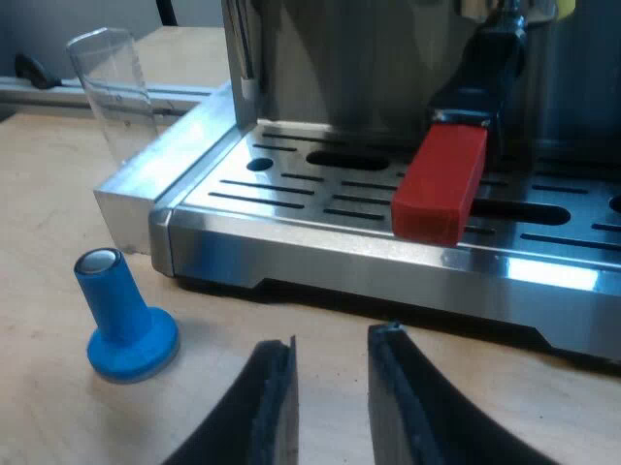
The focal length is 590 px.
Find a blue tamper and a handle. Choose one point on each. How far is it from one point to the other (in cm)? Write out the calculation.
Blue tamper: pixel (132, 343), depth ≈ 32.8 cm
Handle: pixel (432, 201), depth ≈ 17.3 cm
Gap in the image plane ≈ 15.2 cm
Depth gap = 32.8 - 17.3 = 15.5 cm
Distance = sqrt(gap in the image plane^2 + depth gap^2) = sqrt(15.2^2 + 15.5^2) = 21.7 cm
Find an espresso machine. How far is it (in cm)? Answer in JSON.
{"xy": [375, 136], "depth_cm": 41.0}
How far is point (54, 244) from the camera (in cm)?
44.9
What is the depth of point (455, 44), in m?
0.359
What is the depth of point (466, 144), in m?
0.192
